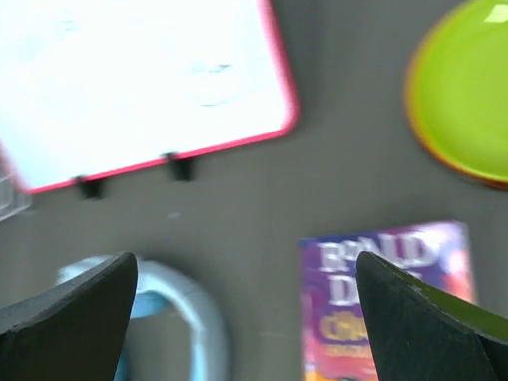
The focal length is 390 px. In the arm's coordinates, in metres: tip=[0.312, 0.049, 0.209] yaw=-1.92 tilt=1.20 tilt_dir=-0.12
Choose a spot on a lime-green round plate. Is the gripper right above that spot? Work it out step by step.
Lime-green round plate: pixel (490, 78)
Going straight down, the gripper lands at: (365, 288)
Offset right in the picture ≈ 0.108 m
Offset up in the picture ≈ 0.150 m
Picture right, in the arm's axes = (cos(yaw), sin(yaw)) = (cos(-1.92), sin(-1.92)) = (-0.342, -0.940)
Picture up, in the arm's axes = (-sin(yaw), cos(yaw)) = (0.940, -0.342)
Move = offset right × picture right + offset up × picture up = 0.108 × (-0.342, -0.940) + 0.150 × (0.940, -0.342) = (0.104, -0.153) m
Goal = tip + move = (0.312, 0.049) + (0.104, -0.153) = (0.416, -0.104) m
Distance to move = √(0.104² + (-0.153)²) = 0.185 m
Lined up (within 0.02 m)? 0.185 ≥ 0.02, so no
